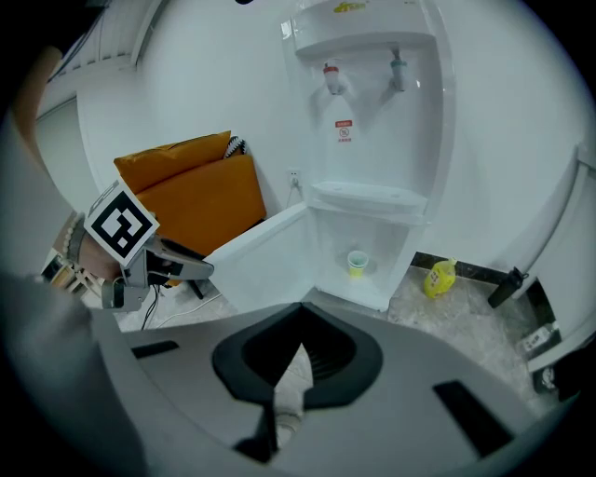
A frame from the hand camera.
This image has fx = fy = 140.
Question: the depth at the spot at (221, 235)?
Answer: 65.1 centimetres

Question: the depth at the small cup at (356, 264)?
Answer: 50.8 centimetres

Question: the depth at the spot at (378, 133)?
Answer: 20.9 centimetres

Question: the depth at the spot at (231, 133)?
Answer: 64.9 centimetres

